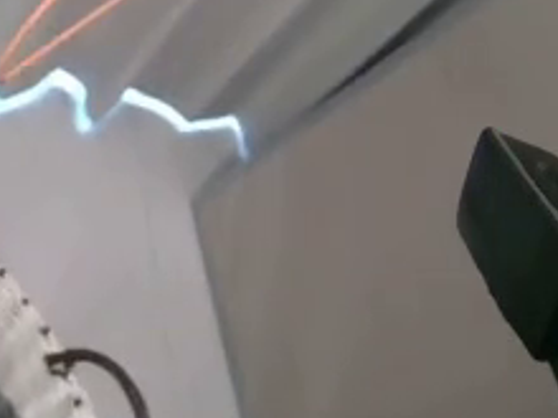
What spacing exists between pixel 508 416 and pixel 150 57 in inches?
33.67

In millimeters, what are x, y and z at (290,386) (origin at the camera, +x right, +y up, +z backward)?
(11, -295, -1423)

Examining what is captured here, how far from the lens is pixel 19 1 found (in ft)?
4.332

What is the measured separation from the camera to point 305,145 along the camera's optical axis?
150.5 cm

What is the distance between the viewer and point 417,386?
127.2cm

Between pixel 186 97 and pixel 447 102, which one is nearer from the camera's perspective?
pixel 447 102

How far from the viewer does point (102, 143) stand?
158.2cm

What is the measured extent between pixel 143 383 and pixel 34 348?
23.56 inches

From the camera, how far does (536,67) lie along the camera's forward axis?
1232 mm

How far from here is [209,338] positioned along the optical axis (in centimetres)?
152.4

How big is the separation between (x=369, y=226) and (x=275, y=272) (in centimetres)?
20.2

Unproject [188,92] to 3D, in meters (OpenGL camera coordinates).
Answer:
(-0.184, 0.235, -1.657)

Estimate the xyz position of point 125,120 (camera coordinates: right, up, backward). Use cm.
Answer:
(-31.2, 18.0, -164.8)

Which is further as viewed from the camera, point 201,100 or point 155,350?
point 201,100

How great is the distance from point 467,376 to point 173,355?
1.621 feet

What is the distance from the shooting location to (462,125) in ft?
4.261

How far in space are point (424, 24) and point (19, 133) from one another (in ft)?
2.584

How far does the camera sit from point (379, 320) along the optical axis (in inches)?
52.52

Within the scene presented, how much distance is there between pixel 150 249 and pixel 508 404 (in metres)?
0.668

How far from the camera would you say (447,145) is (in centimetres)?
130.8
